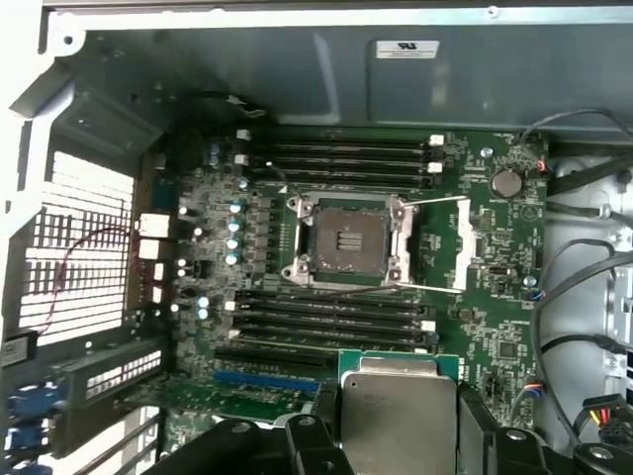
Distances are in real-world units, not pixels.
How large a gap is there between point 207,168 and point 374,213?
5.26 inches

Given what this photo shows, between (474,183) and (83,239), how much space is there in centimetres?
25.9

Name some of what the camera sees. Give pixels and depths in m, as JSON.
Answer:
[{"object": "cpu", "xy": [398, 391], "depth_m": 0.146}, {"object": "green motherboard", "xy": [496, 297], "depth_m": 0.272}]

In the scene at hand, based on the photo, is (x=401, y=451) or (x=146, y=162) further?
(x=146, y=162)

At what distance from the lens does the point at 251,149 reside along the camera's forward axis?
0.294m

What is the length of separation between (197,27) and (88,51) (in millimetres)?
62

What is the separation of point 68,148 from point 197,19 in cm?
10.9

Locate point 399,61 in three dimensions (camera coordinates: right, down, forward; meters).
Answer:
(0.043, -0.094, 0.200)

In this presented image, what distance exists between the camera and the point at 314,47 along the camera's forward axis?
7.56 inches

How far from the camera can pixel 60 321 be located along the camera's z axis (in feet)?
0.706

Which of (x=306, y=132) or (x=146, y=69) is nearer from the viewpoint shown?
(x=146, y=69)

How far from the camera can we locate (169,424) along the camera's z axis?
0.299 metres

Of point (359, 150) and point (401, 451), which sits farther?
point (359, 150)

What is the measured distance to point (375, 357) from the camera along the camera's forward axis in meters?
0.161

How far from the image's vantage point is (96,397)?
22.6 centimetres

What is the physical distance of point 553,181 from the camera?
0.927 ft

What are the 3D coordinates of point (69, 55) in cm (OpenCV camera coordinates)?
(-11.1, -8.5, 17.5)

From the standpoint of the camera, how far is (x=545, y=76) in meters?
0.201
